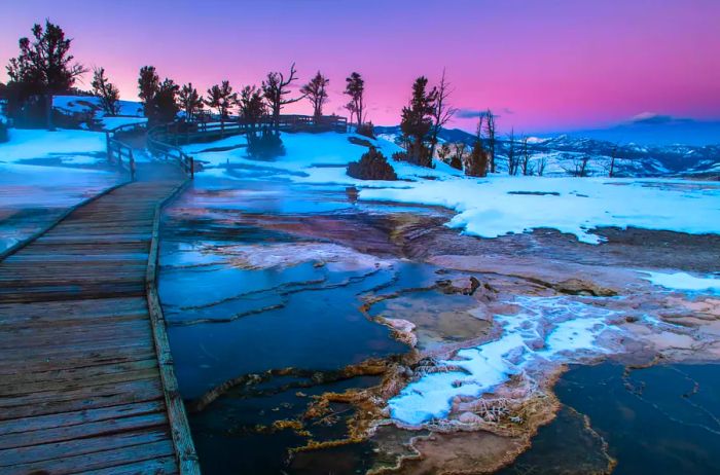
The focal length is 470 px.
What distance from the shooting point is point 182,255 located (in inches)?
348

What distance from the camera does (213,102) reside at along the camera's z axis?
4719 cm

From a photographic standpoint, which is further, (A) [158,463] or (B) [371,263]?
(B) [371,263]

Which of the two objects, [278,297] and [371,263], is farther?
[371,263]

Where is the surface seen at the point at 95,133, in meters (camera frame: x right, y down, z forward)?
(-20.53, -8.09, 36.66)

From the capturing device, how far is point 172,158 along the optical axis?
2777cm

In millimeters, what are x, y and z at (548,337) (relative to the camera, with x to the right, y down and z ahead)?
(2158, 1146, 5406)

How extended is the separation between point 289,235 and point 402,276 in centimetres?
389

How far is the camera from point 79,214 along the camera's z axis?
1080 centimetres

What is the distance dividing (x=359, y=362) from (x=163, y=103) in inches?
1628

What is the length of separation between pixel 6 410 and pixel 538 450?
3.52 metres

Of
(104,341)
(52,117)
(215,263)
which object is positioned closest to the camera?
(104,341)

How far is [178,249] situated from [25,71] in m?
41.1

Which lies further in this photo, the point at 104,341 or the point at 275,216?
the point at 275,216

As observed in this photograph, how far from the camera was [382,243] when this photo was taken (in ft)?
35.0

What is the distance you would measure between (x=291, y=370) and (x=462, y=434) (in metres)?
1.71

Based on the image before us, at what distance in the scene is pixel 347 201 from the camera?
18.7m

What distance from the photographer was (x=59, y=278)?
19.8 ft

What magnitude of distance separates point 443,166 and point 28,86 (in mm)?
34569

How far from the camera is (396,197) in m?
19.6

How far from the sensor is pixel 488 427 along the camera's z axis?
3639 millimetres

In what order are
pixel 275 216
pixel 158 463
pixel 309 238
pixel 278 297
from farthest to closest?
pixel 275 216, pixel 309 238, pixel 278 297, pixel 158 463

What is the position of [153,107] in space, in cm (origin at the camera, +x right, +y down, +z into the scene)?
(-1924, -1214, 4412)
